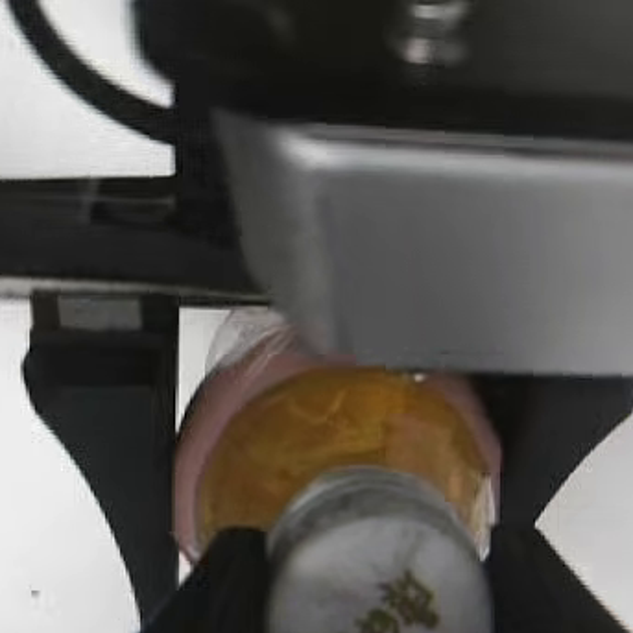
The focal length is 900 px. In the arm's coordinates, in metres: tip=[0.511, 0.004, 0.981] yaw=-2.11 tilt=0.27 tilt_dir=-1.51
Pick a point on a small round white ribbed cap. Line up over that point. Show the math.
Small round white ribbed cap: pixel (377, 624)
Spot straight below the gripper: (381, 599)
Gap right in the image ~ -0.002 m
Gap up in the image ~ 0.002 m
Image right, in the arm's axes = (cos(yaw), sin(yaw)) = (cos(-2.11), sin(-2.11)) = (-0.513, -0.858)
Image up, in the arm's axes = (-sin(yaw), cos(yaw)) = (0.858, -0.513)
Move = gap right * image right + gap up * image up = -0.002 * (-0.513, -0.858) + 0.002 * (0.858, -0.513) = (0.003, 0.001) m
Goal = tip + move = (0.511, 0.004) + (0.003, 0.001) = (0.514, 0.005) m
Distance to move = sqrt(0.003**2 + 0.001**2) = 0.003 m
Lined up before moving (within 0.02 m)? 0.003 < 0.02, so yes
